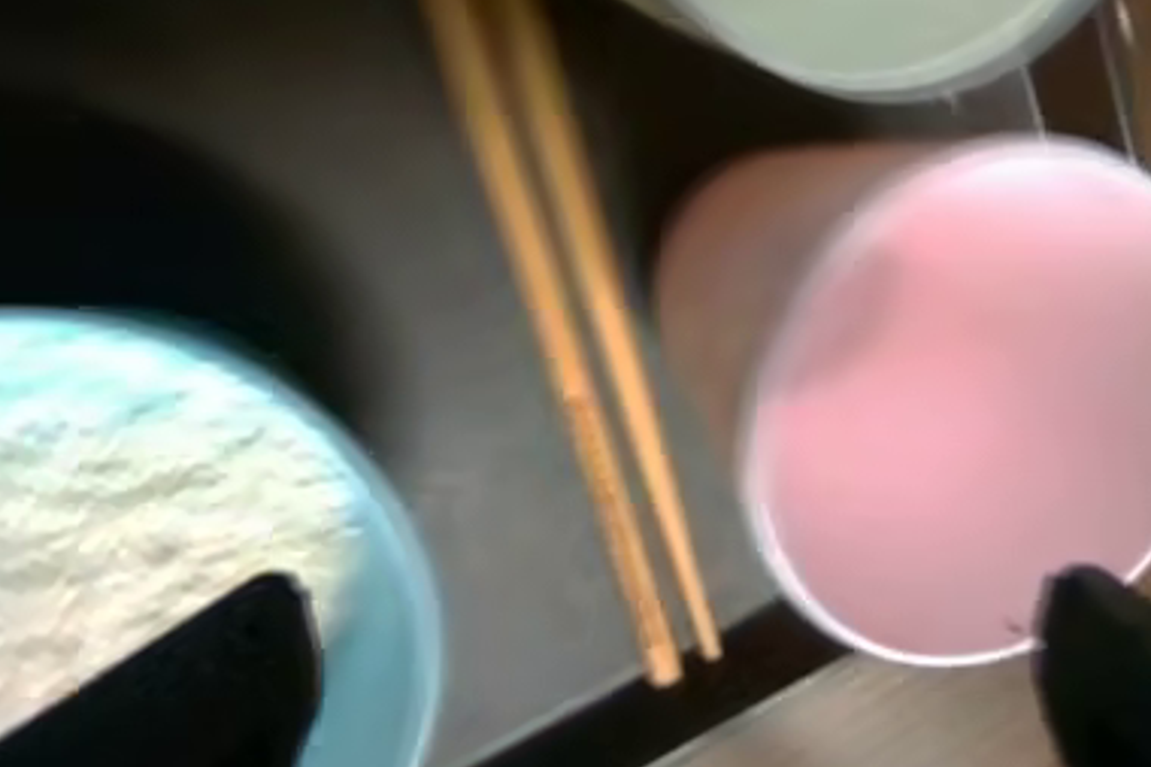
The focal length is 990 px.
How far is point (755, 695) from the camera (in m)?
0.226
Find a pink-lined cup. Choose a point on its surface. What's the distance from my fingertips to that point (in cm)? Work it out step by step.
Where the fingertips would meet: pixel (657, 623), depth ≈ 9.5 cm
Pink-lined cup: pixel (1019, 422), depth ≈ 16.6 cm
Forward = object depth − fingertip depth = 16.6 − 9.5 = 7.1 cm
Right of the fingertips ≈ 6.0 cm
Down from the fingertips ≈ -0.9 cm
Straight-line distance = √(forward² + right² + down²) = √(7.1² + 6.0² + (-0.9)²) = 9.3 cm
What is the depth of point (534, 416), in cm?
20.5
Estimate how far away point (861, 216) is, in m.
0.119
